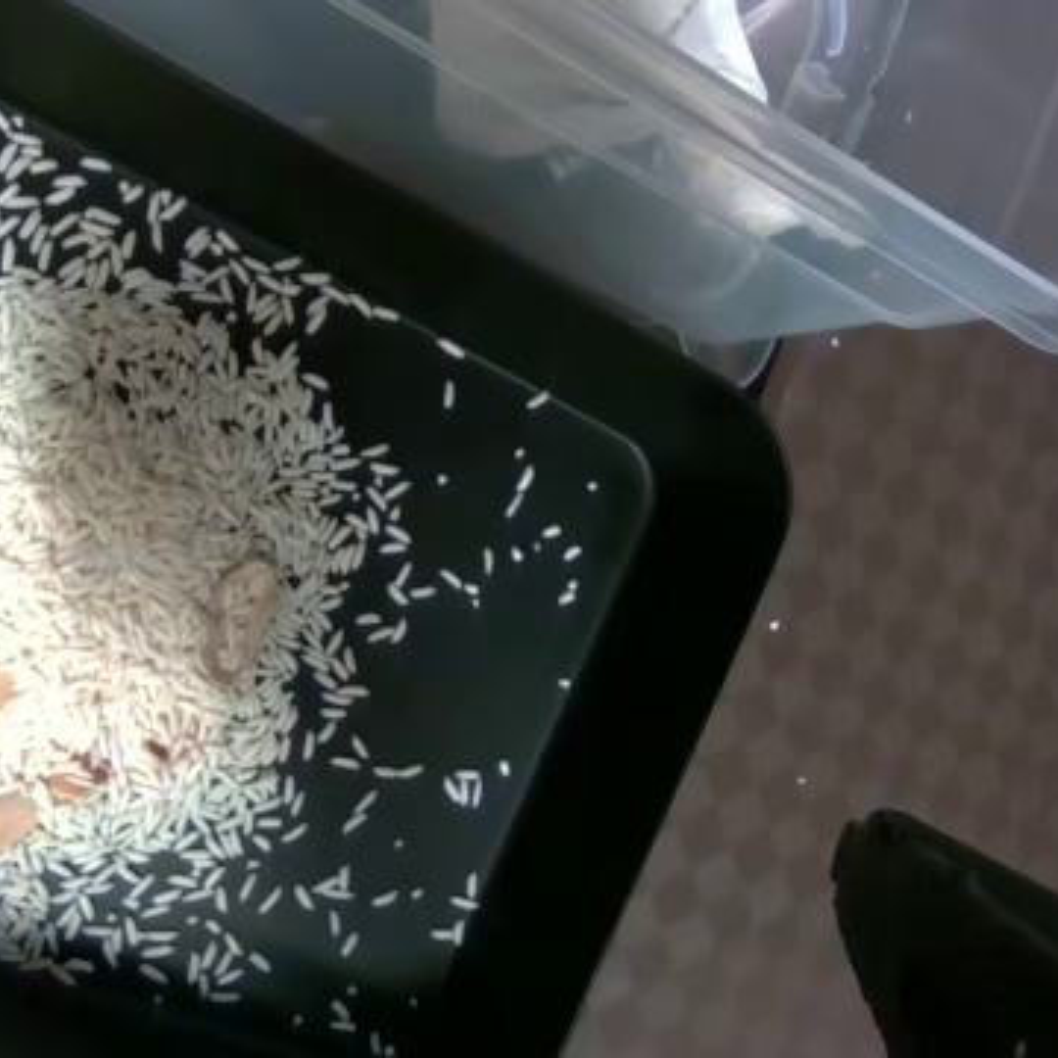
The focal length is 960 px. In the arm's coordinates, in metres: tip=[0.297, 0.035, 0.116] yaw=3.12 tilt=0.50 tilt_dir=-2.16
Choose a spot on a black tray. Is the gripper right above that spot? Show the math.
Black tray: pixel (83, 83)
Where the gripper would land: (239, 662)
Offset right in the picture: about -0.034 m
Offset up in the picture: about 0.116 m
Picture right, in the arm's axes = (cos(yaw), sin(yaw)) = (cos(3.12), sin(3.12)) = (-1.000, 0.022)
Picture up, in the arm's axes = (-sin(yaw), cos(yaw)) = (-0.022, -1.000)
Move = offset right * picture right + offset up * picture up = -0.034 * (-1.000, 0.022) + 0.116 * (-0.022, -1.000) = (0.031, -0.117) m
New position = tip + move = (0.297, 0.035) + (0.031, -0.117) = (0.328, -0.082) m
Distance to move = sqrt(0.031^2 + (-0.117)^2) = 0.121 m
Lined up (within 0.02 m)? 0.121 >= 0.02, so no
